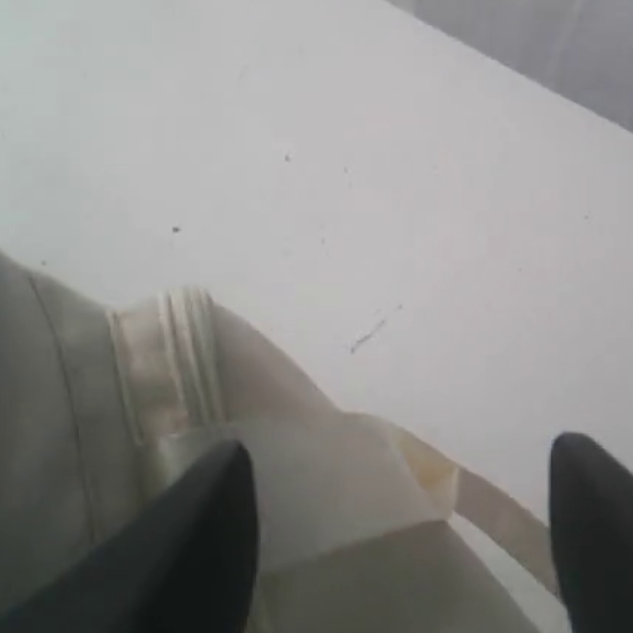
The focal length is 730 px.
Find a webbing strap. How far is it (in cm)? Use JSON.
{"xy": [510, 517], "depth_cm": 33.3}
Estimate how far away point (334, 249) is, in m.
0.437
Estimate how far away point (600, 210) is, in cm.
46.9
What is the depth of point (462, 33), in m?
0.680
